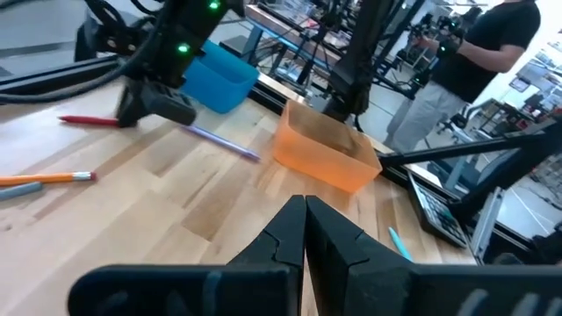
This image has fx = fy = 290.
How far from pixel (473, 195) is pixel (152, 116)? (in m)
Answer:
~0.642m.
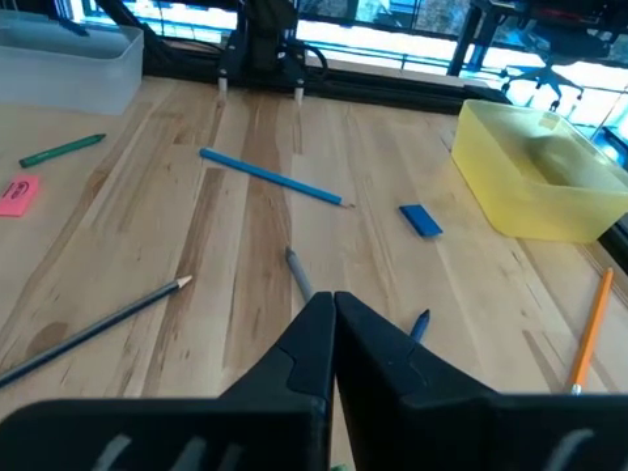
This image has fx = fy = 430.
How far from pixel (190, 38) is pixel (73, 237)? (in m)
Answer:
~0.510m.
